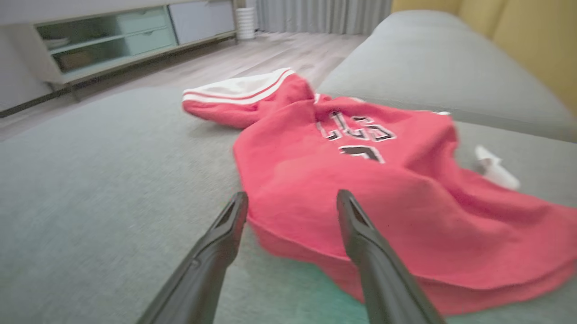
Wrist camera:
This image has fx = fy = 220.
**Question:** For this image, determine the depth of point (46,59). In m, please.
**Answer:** 1.292

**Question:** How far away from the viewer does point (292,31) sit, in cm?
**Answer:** 331.2

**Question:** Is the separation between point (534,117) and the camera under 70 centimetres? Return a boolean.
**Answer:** true

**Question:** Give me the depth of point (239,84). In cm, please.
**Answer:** 30.7

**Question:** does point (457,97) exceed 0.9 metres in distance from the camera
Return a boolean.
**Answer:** false

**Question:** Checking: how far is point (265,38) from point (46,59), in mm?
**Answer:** 2388

